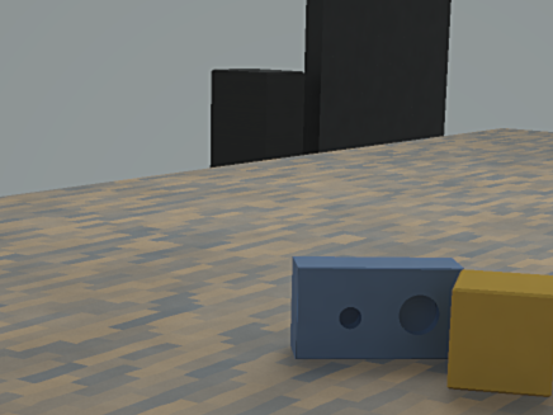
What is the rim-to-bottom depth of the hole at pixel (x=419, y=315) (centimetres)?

roughly 0.6 centimeters

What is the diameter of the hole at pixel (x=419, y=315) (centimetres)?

roughly 1.6 centimeters

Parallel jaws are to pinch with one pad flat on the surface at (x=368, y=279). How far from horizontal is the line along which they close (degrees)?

roughly 0°

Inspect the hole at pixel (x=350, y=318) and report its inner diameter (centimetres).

roughly 0.9 centimeters

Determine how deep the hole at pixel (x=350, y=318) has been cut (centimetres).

roughly 0.8 centimeters

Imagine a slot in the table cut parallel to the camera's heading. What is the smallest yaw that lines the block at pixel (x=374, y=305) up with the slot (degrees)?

roughly 85°

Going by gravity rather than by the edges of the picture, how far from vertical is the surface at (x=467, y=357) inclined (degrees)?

roughly 0°

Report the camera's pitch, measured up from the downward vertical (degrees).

roughly 81°

